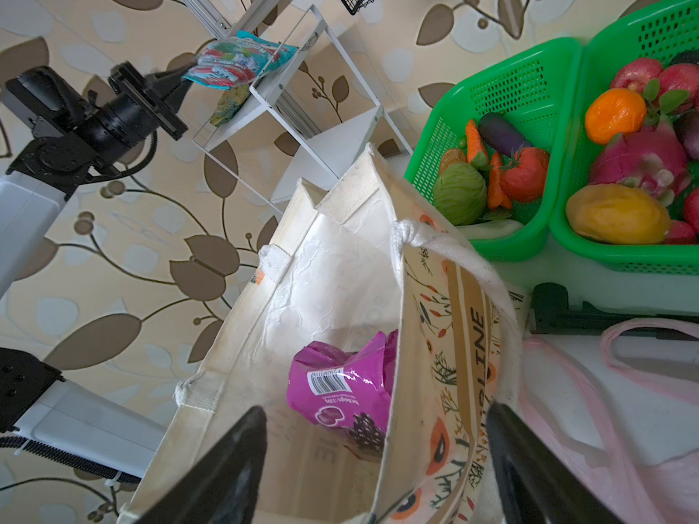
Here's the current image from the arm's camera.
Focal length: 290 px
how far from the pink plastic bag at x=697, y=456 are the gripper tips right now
Looks like 33.1 cm.

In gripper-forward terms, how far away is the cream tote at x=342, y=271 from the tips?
Something like 21.9 cm.

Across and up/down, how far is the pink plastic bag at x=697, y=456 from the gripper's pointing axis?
The gripper should go 27.2 cm right and 16.7 cm down.

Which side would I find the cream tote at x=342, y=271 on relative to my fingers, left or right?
The answer is left.

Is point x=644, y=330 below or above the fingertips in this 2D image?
In the 2D image, point x=644, y=330 is above the fingertips.

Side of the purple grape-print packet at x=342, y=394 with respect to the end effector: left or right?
Hmm, left.

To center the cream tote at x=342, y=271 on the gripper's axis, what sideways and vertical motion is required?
The alignment correction needed for the cream tote at x=342, y=271 in the tool frame is 3.6 cm left and 7.3 cm down.

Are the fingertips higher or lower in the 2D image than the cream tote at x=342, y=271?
In the 2D image, the fingertips appear lower than the cream tote at x=342, y=271.

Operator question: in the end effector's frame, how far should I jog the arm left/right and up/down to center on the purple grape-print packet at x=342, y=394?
Move 2.9 cm left and 12.8 cm down.

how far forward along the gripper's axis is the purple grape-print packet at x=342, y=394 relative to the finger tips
Close to 11.5 cm.

